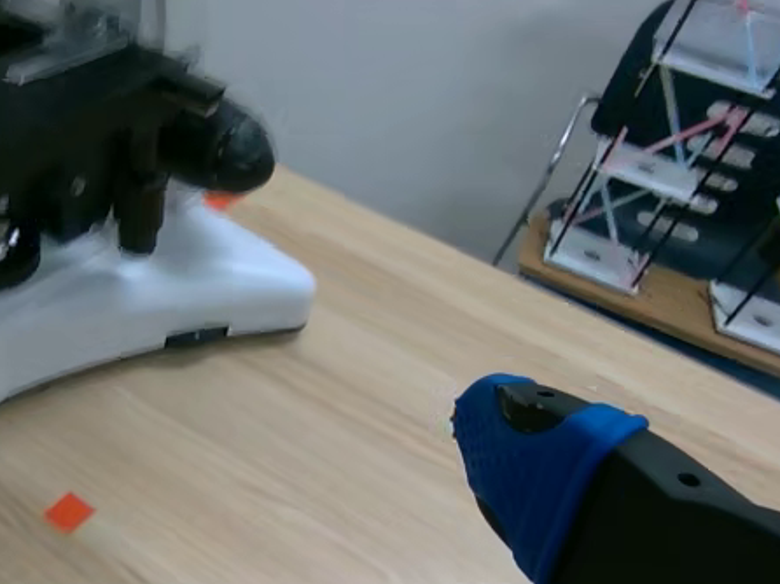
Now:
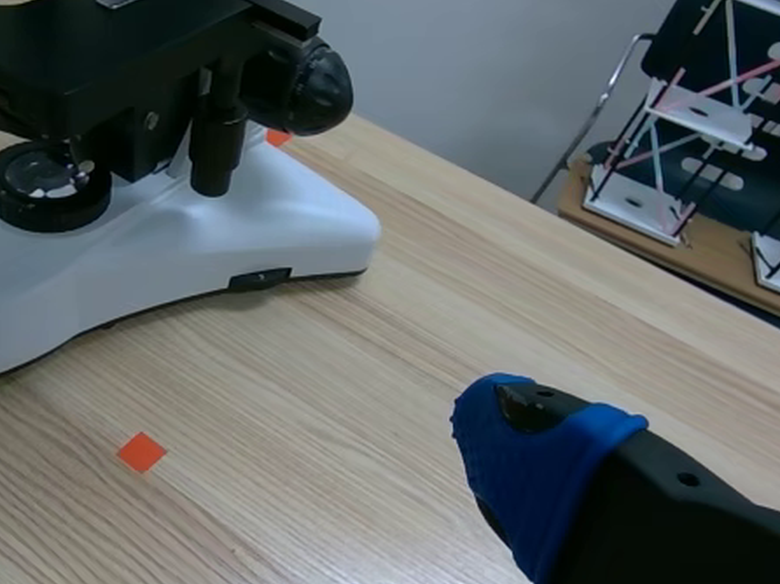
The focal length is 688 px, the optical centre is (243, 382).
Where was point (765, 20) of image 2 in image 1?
[697, 83]
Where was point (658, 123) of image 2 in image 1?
[609, 180]
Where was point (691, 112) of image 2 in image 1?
[639, 170]
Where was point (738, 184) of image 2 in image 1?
[693, 235]
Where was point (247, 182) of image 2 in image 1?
[179, 243]
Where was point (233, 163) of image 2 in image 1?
[157, 224]
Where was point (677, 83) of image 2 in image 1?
[622, 141]
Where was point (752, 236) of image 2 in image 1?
[709, 285]
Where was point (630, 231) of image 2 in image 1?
[589, 283]
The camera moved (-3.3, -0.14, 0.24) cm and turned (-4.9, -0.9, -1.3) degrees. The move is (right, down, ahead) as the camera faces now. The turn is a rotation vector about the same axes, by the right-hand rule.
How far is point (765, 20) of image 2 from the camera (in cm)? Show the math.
Match in image 1: (697, 83)
Lens distortion: too large to triangulate
Depth by eye ≈ 102.4 cm
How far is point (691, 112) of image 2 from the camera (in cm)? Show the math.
Match in image 1: (639, 170)
Lens distortion: too large to triangulate
Depth by eye ≈ 113.5 cm
